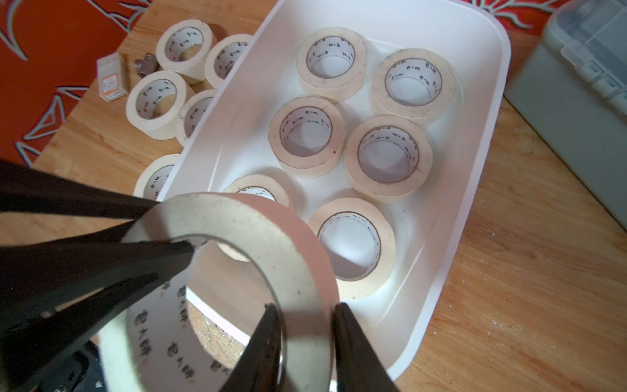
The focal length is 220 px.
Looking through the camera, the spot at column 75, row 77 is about 489 mm away.
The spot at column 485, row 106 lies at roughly 255 mm from the camera.
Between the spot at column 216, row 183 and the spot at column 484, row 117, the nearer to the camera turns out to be the spot at column 484, row 117.
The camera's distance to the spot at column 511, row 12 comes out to 372 mm.
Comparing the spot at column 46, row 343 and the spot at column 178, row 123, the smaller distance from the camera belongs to the spot at column 46, row 343.
